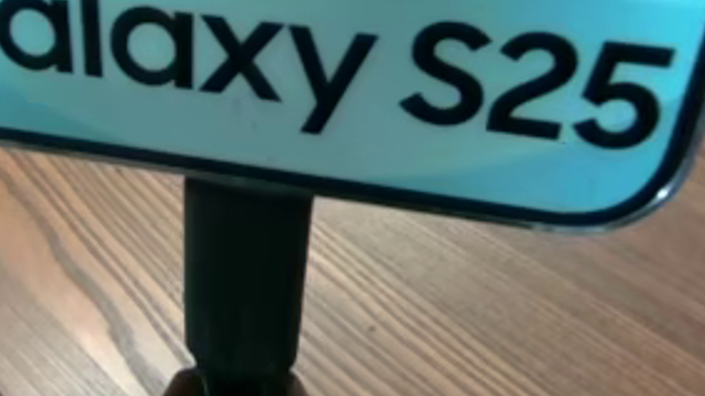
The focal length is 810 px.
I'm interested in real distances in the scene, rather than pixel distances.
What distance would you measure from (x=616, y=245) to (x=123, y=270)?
278 mm

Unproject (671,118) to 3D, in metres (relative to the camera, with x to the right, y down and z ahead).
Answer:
(0.024, -0.006, 0.066)

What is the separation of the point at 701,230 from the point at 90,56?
341 millimetres

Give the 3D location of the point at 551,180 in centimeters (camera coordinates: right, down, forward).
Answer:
(1.6, -0.2, 7.0)

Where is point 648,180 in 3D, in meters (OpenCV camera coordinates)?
(0.024, -0.002, 0.069)

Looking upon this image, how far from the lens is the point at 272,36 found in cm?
6.4

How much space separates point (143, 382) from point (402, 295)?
0.16 m

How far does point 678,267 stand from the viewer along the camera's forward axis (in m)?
0.36

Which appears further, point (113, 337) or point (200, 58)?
point (113, 337)

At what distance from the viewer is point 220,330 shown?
86mm

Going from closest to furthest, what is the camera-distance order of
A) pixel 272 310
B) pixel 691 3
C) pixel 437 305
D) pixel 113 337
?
1. pixel 691 3
2. pixel 272 310
3. pixel 437 305
4. pixel 113 337

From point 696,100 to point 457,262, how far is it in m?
0.34

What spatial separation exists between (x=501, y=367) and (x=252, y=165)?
0.33 m

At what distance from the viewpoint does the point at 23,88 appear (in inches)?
2.68

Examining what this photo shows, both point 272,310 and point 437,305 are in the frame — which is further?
point 437,305

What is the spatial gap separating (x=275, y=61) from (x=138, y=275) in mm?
439

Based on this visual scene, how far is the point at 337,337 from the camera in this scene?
421 mm

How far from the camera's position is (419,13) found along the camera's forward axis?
0.205 ft

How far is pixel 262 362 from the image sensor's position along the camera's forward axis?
0.09m

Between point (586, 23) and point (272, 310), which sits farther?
point (272, 310)

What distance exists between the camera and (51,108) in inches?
2.71

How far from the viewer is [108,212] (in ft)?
1.65

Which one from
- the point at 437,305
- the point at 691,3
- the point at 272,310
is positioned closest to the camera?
the point at 691,3
